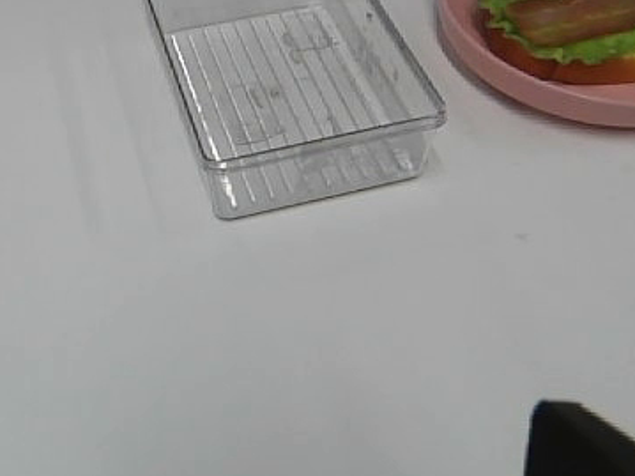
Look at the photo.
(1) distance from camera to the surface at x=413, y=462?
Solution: Depth: 0.38 m.
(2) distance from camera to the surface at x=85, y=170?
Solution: Depth: 0.49 m.
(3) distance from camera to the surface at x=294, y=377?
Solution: Depth: 0.41 m.
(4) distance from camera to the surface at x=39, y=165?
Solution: Depth: 0.49 m.
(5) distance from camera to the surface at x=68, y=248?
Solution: Depth: 0.45 m.
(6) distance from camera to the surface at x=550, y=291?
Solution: Depth: 0.45 m.
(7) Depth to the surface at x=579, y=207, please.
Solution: It's 0.49 m away.
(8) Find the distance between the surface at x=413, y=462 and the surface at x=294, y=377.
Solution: Around 0.07 m, point to point.
